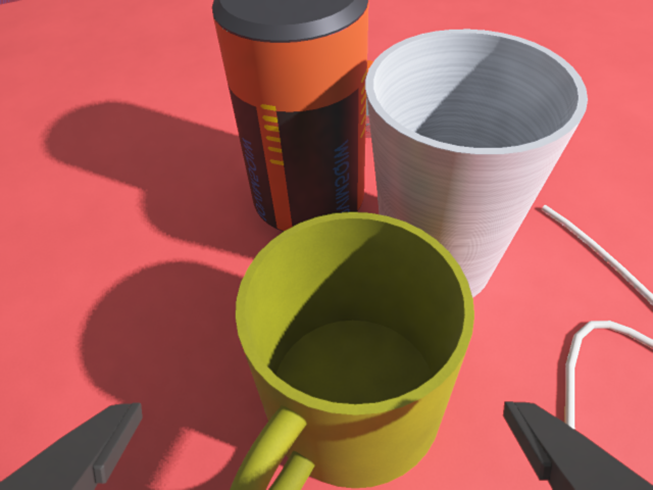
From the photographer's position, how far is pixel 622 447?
209 mm

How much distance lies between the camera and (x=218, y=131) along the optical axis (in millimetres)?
352

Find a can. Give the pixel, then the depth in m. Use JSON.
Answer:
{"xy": [298, 102], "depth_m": 0.217}

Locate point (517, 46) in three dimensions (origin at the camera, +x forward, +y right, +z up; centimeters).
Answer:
(20.9, 7.8, 8.1)

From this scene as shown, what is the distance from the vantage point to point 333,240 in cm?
20.0

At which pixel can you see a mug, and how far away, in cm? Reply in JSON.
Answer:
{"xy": [350, 346], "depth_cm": 23.9}

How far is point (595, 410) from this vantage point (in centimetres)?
21.9

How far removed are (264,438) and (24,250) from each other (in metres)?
0.214

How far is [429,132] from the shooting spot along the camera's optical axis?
0.805 feet

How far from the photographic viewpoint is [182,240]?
0.951 ft

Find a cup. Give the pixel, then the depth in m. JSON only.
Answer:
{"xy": [472, 111], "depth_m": 0.236}

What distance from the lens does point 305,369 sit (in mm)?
233

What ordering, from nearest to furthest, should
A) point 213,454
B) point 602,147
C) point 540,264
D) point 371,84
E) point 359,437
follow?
point 359,437 → point 371,84 → point 213,454 → point 540,264 → point 602,147

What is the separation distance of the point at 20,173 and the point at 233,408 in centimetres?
22.4

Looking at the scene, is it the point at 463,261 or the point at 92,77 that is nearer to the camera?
the point at 463,261

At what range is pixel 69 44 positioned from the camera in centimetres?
43.5

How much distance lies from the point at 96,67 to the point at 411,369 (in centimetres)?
34.7

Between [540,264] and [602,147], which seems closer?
[540,264]

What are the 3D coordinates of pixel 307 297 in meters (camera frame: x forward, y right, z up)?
(0.223, -0.008, -0.023)
